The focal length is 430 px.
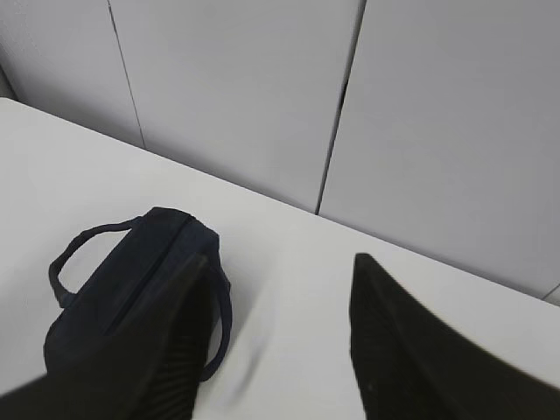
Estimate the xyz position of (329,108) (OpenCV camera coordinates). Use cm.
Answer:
(6.8, -12.3, 61.8)

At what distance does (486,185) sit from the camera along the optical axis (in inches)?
23.07

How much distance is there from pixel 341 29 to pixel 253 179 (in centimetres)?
37.3

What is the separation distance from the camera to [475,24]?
0.45 m

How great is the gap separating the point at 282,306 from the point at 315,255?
0.367ft

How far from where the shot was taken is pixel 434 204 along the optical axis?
0.65 meters

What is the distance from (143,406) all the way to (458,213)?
0.65m

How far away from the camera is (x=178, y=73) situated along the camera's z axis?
721 mm

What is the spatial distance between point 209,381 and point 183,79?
474 mm

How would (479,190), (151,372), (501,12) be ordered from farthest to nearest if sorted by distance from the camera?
(479,190), (501,12), (151,372)

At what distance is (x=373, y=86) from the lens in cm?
55.8

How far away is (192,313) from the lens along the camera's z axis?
9.7 cm

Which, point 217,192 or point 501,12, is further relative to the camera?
point 217,192

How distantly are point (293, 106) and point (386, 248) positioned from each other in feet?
0.96

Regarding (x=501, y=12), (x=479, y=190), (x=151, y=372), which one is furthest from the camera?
(x=479, y=190)

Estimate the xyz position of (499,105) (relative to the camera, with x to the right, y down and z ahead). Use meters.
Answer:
(0.249, -0.102, 0.497)

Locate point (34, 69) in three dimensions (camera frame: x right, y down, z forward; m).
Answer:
(-0.531, -0.267, 0.928)

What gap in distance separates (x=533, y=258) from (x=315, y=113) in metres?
0.39

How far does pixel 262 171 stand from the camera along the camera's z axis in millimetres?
797

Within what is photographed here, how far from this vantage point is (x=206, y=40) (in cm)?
64.1

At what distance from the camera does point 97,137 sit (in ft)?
2.88

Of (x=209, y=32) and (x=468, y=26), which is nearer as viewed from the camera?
(x=468, y=26)

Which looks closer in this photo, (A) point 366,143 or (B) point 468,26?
(B) point 468,26
